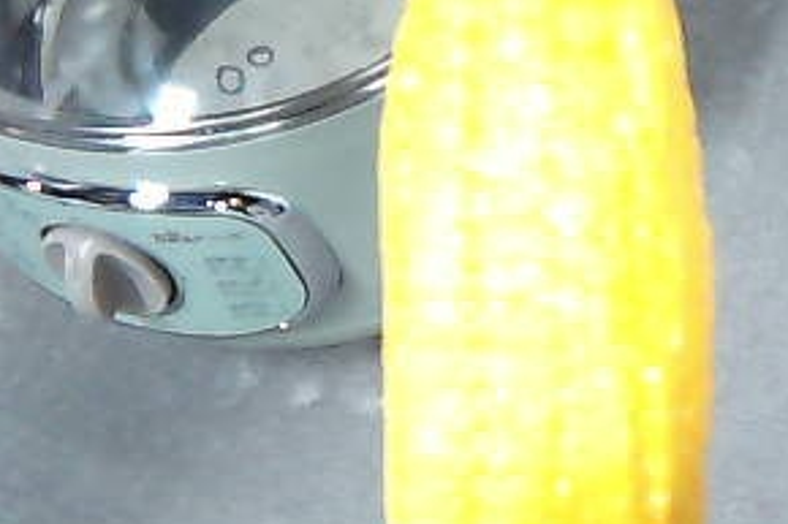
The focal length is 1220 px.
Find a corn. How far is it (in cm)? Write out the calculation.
Position in the image: (544, 226)
Endpoints: (387, 452), (705, 447)
Size in pixels = sqrt((705 - 387)**2 + (452 - 447)**2) = 318 px
Real size ~ 3.2 cm
Distance from the camera = focal length * real size / size in pixels = 1220 * 3.2 / 318 = 12.3 cm
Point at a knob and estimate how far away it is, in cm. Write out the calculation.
Position in the image: (110, 278)
Endpoints: (46, 256), (172, 299)
Size in pixels = sqrt((172 - 46)**2 + (299 - 256)**2) = 133 px
Real size ~ 3.8 cm
Distance from the camera = focal length * real size / size in pixels = 1220 * 3.8 / 133 = 34.9 cm
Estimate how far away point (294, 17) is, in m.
0.48
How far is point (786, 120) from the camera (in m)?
0.46
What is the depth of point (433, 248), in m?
0.12
